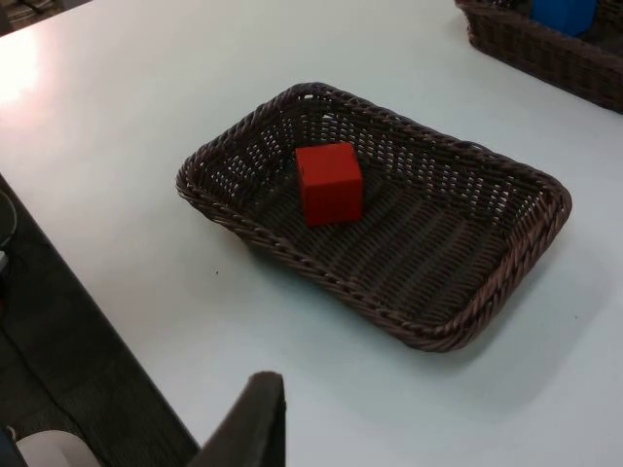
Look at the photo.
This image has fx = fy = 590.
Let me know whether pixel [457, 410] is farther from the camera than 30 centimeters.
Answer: Yes.
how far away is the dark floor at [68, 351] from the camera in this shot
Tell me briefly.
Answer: The estimated depth of the dark floor at [68, 351] from the camera is 140.0 centimeters.
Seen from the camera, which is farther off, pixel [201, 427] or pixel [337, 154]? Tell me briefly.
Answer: From the camera's viewpoint, the farther of pixel [201, 427] and pixel [337, 154] is pixel [337, 154].
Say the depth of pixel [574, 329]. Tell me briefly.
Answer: In camera coordinates, pixel [574, 329] has a depth of 44.9 centimeters.
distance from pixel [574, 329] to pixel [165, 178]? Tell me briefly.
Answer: distance from pixel [574, 329] to pixel [165, 178] is roughly 39.9 centimeters
